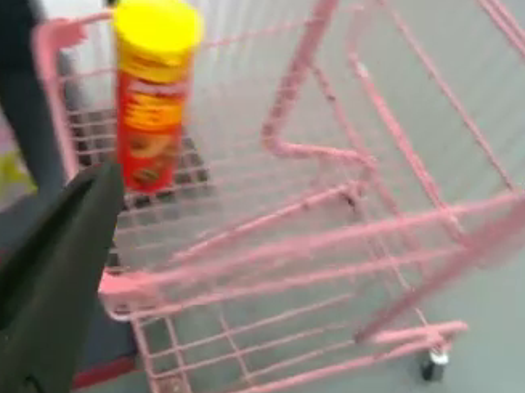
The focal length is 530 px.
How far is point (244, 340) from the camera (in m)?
1.093
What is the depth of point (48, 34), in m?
0.513
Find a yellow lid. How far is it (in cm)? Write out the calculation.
Pixel: (158, 24)
Edge pixels: (113, 24), (201, 24)
Size in the image = 201 - 113 = 88 px
Physical size: about 6.9 cm
Distance = focal length * physical size / size in the image = 530 * 6.9 / 88 = 41.6 cm
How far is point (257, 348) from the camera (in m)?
1.072
